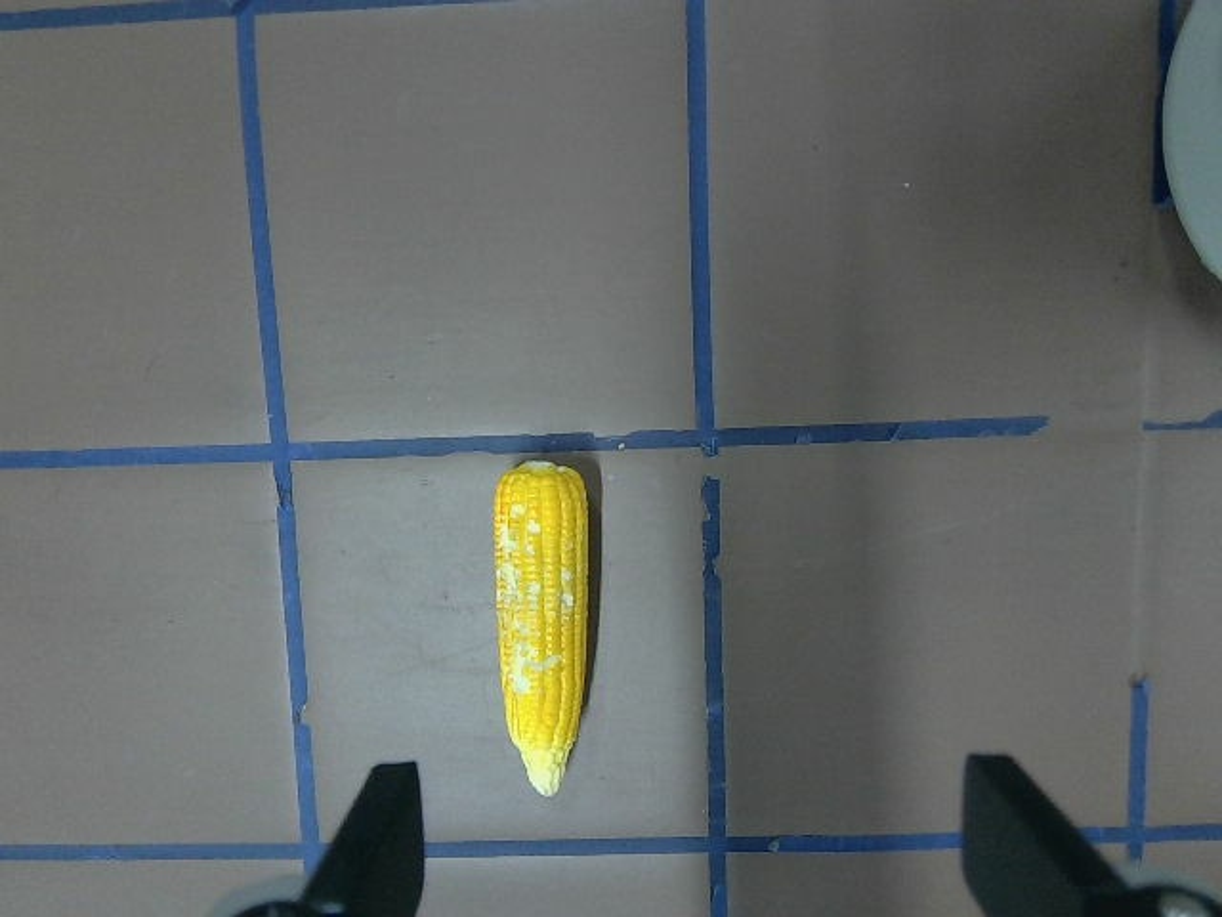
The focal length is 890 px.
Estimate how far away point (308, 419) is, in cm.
49.4
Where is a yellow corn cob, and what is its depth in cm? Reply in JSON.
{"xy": [541, 526], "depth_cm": 44.5}
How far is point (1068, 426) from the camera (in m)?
0.481
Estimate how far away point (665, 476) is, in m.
0.492
